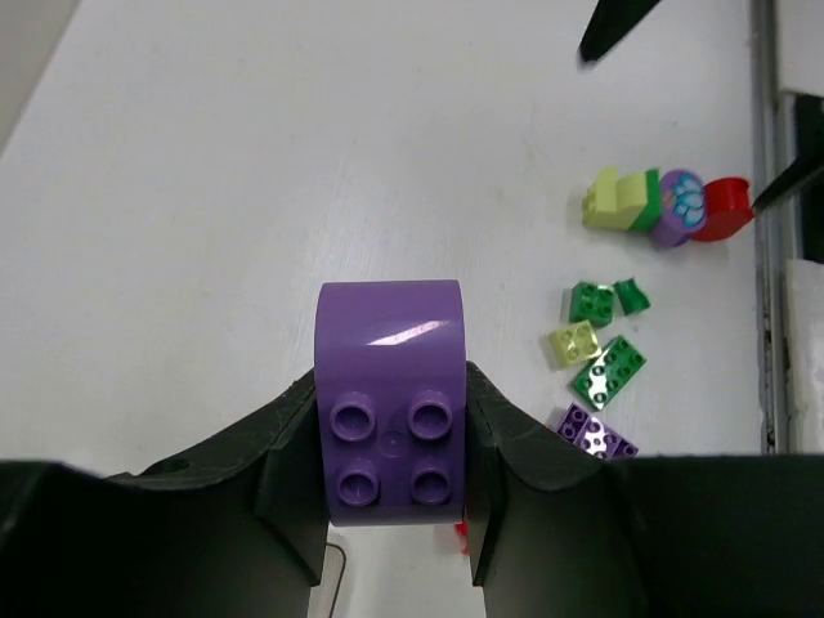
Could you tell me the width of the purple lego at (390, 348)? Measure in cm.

For the purple lego at (390, 348), the width is 3.1 centimeters.

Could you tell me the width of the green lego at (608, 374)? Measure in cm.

For the green lego at (608, 374), the width is 3.3 centimeters.

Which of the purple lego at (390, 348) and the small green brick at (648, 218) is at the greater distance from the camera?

Between the purple lego at (390, 348) and the small green brick at (648, 218), the object deeper in the scene is the small green brick.

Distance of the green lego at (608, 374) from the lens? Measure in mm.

The green lego at (608, 374) is at a depth of 421 millimeters.

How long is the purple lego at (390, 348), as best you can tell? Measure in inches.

The longest measurement of the purple lego at (390, 348) is around 2.2 inches.

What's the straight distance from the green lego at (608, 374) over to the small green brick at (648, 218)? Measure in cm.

The actual distance between the green lego at (608, 374) and the small green brick at (648, 218) is close to 14.5 centimeters.

